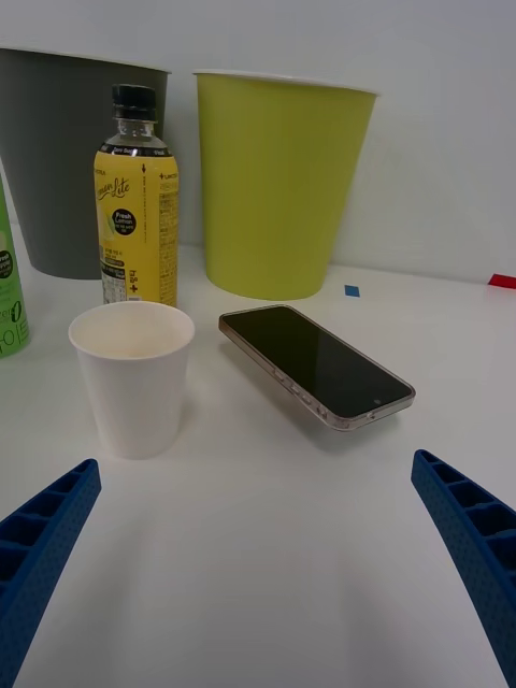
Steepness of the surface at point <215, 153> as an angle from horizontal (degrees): 84
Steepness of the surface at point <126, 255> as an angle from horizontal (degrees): 89
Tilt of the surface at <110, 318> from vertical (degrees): 16
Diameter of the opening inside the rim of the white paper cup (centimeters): 6
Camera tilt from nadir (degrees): 60
